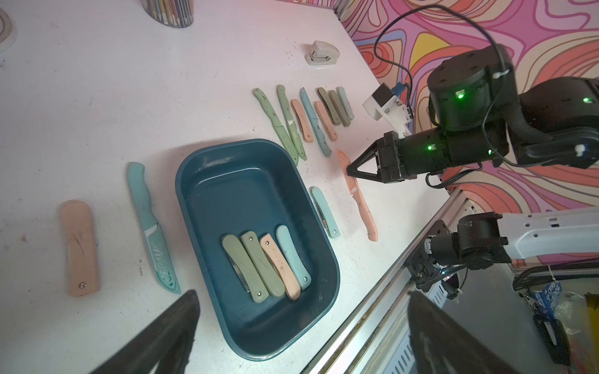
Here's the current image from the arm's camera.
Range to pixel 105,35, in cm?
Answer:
32.8 cm
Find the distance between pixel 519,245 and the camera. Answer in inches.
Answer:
13.4 in
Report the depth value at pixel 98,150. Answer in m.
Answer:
0.269 m
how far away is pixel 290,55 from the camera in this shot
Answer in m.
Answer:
0.523 m
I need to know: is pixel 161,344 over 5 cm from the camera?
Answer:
Yes
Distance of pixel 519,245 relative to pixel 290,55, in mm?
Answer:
578 mm
